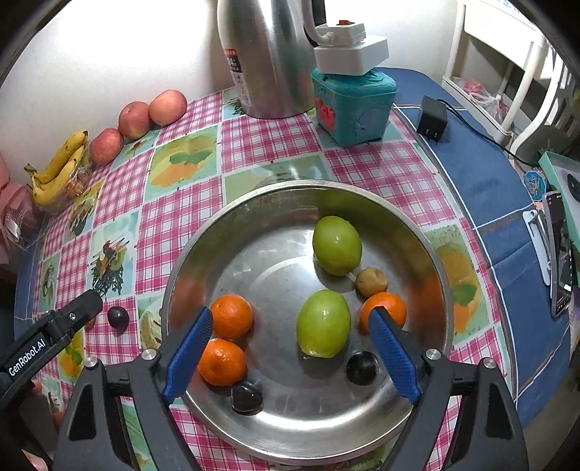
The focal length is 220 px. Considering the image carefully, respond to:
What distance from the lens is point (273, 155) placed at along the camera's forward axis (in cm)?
25.1

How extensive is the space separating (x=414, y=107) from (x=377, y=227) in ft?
0.885

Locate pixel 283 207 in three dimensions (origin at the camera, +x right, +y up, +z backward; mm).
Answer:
(-5, 38, -200)

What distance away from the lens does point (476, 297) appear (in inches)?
6.31

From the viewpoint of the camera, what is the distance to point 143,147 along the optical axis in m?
0.311

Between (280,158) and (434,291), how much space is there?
21.5cm

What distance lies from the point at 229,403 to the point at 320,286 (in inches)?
5.17

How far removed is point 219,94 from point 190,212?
279 millimetres

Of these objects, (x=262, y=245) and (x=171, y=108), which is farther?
(x=171, y=108)

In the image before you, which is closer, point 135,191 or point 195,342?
point 195,342

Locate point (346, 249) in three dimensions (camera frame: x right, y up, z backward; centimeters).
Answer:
(4.3, 0.0, -16.4)

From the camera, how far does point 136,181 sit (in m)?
0.273

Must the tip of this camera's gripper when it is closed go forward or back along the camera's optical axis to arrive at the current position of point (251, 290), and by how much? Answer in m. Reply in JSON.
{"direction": "forward", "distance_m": 0.066}

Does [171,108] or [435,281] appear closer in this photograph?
[435,281]

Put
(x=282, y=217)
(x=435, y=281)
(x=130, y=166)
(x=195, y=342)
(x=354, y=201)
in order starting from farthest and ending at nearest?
1. (x=130, y=166)
2. (x=282, y=217)
3. (x=354, y=201)
4. (x=435, y=281)
5. (x=195, y=342)

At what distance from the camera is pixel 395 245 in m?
0.177

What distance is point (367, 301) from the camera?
15.5 centimetres

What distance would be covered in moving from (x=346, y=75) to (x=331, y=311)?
0.223 m

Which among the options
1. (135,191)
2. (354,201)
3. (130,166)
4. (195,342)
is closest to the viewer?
(195,342)

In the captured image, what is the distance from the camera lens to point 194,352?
82 millimetres

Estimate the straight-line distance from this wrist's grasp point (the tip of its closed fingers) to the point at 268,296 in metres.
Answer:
0.065

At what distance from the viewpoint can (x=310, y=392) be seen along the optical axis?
0.156 meters

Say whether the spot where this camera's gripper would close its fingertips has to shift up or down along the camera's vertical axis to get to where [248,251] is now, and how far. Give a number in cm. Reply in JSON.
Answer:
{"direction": "up", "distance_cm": 3.4}

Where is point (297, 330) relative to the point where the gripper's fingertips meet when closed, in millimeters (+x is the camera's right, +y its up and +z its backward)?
(5, -22, -23)

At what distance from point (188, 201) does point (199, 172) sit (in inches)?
1.74

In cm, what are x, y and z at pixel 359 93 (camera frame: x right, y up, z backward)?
(6.8, 15.1, -16.9)

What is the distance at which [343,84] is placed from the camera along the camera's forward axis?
169 mm
